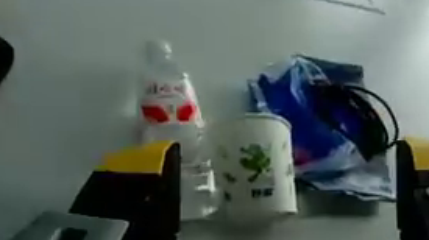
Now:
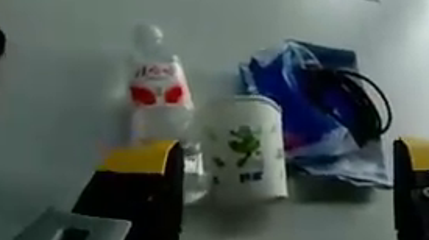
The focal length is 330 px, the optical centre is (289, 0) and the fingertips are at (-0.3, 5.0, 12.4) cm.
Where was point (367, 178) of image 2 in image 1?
[373, 192]
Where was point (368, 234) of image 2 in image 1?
out of view
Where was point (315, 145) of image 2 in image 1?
[323, 161]
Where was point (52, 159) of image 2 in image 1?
[59, 171]
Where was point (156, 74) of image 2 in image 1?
[167, 91]
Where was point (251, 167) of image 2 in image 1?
[262, 183]
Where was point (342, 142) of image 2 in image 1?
[349, 157]
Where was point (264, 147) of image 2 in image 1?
[274, 164]
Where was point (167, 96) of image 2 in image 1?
[179, 114]
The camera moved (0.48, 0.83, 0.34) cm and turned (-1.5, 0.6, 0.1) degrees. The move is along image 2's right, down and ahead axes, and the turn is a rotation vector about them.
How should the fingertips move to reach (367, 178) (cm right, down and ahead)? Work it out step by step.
In image 1: (373, 192)
Lens distortion: too large to triangulate
Depth by eye ≈ 28.4 cm
Right of the camera ≈ 7.7 cm
Down from the camera ≈ 17.4 cm
Offset = (right, down, depth) - fingertips = (7.7, 17.4, 28.4) - (-0.3, 5.0, 12.4) = (8.0, 12.4, 16.0) cm
Would closing now pinch that exact spot? no
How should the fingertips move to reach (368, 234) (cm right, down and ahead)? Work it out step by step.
In image 1: out of view, so can't triangulate
Depth by eye ≈ 24.5 cm
Right of the camera ≈ 7.5 cm
Down from the camera ≈ 21.8 cm
Offset = (right, down, depth) - fingertips = (7.5, 21.8, 24.5) - (-0.3, 5.0, 12.4) = (7.8, 16.8, 12.1) cm
Would closing now pinch that exact spot? no
